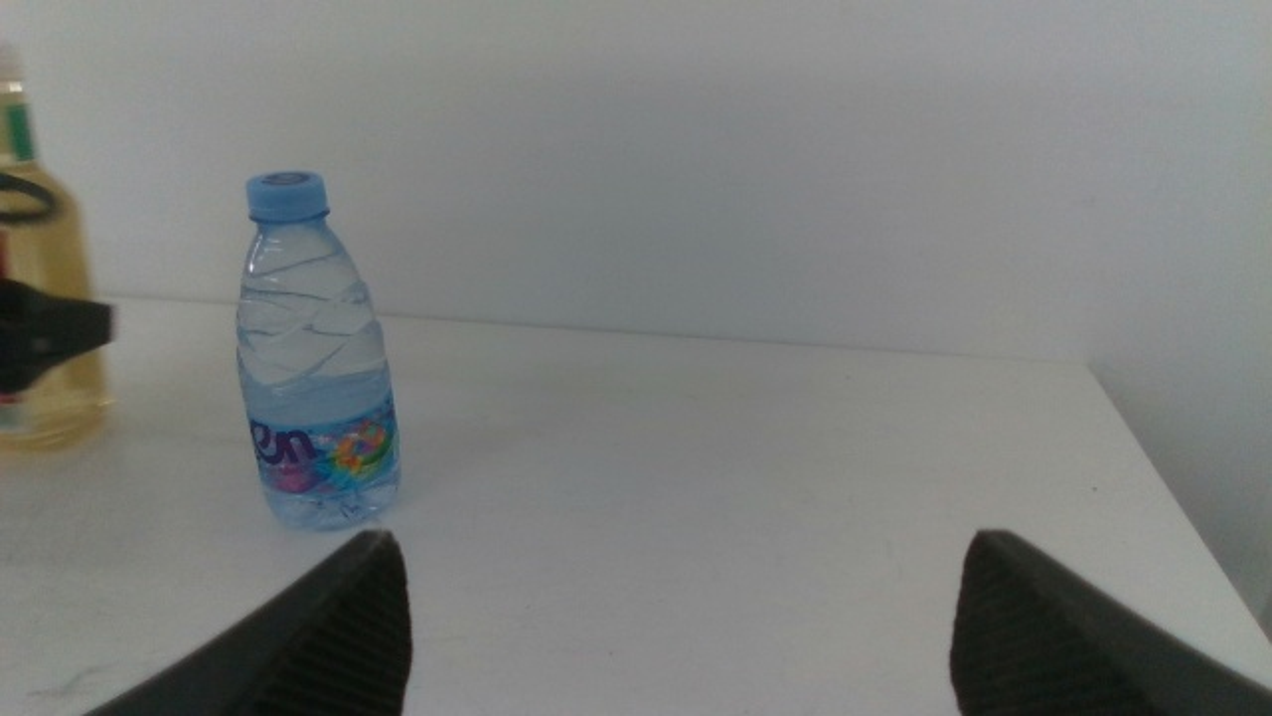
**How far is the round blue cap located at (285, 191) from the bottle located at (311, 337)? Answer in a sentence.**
The distance from the round blue cap located at (285, 191) to the bottle located at (311, 337) is 6.3 centimetres.

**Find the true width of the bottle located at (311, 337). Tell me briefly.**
The bottle located at (311, 337) is approximately 6.3 centimetres in width.

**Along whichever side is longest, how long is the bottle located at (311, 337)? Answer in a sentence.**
The actual length of the bottle located at (311, 337) is close to 16.8 centimetres.

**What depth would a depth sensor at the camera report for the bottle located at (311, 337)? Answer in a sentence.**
Looking through the camera, the bottle located at (311, 337) is about 39.6 centimetres away.

